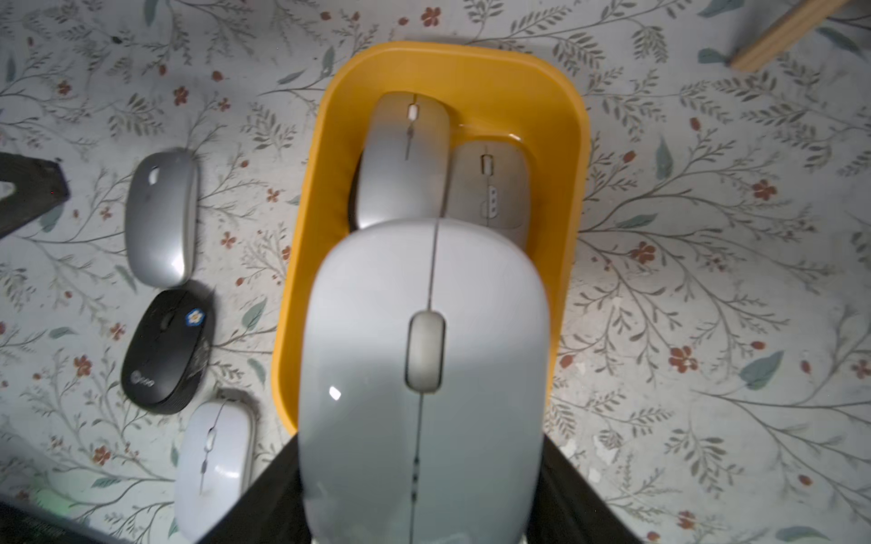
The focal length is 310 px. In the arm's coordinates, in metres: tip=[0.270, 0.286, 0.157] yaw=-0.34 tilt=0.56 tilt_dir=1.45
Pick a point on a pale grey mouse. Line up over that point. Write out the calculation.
Pale grey mouse: at (490, 188)
Going straight down, the gripper lands at: (424, 440)
Error right in the picture: about 0.031 m
Error up in the picture: about 0.108 m
Picture right, in the arm's axes = (cos(yaw), sin(yaw)) = (cos(-0.34), sin(-0.34)) = (0.943, -0.333)
Picture up, in the arm's axes = (-sin(yaw), cos(yaw)) = (0.333, 0.943)
Move = error right * picture right + error up * picture up = 0.031 * (0.943, -0.333) + 0.108 * (0.333, 0.943) = (0.065, 0.092) m
Goal = tip + move = (0.270, 0.286) + (0.065, 0.092) = (0.335, 0.378) m
Distance to move = sqrt(0.065^2 + 0.092^2) = 0.113 m
Lined up to begin with (within 0.02 m)? 0.113 >= 0.02, so no
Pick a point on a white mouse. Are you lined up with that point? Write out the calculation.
White mouse: at (424, 376)
Going straight down, the gripper lands at: (424, 440)
Error right in the picture: about 0.005 m
Error up in the picture: about 0.026 m
Picture right, in the arm's axes = (cos(yaw), sin(yaw)) = (cos(-0.34), sin(-0.34)) = (0.943, -0.333)
Picture up, in the arm's axes = (-sin(yaw), cos(yaw)) = (0.333, 0.943)
Move = error right * picture right + error up * picture up = 0.005 * (0.943, -0.333) + 0.026 * (0.333, 0.943) = (0.013, 0.023) m
Goal = tip + move = (0.270, 0.286) + (0.013, 0.023) = (0.283, 0.309) m
Distance to move = sqrt(0.013^2 + 0.023^2) = 0.026 m
Lined up (within 0.02 m)? 0.026 >= 0.02, so no
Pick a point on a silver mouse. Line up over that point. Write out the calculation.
Silver mouse: at (400, 160)
Going straight down, the gripper lands at: (424, 440)
Error right in the picture: about -0.029 m
Error up in the picture: about 0.123 m
Picture right, in the arm's axes = (cos(yaw), sin(yaw)) = (cos(-0.34), sin(-0.34)) = (0.943, -0.333)
Picture up, in the arm's axes = (-sin(yaw), cos(yaw)) = (0.333, 0.943)
Move = error right * picture right + error up * picture up = -0.029 * (0.943, -0.333) + 0.123 * (0.333, 0.943) = (0.014, 0.126) m
Goal = tip + move = (0.270, 0.286) + (0.014, 0.126) = (0.284, 0.412) m
Distance to move = sqrt(0.014^2 + 0.126^2) = 0.127 m
Lined up to begin with (within 0.02 m)? 0.127 >= 0.02, so no
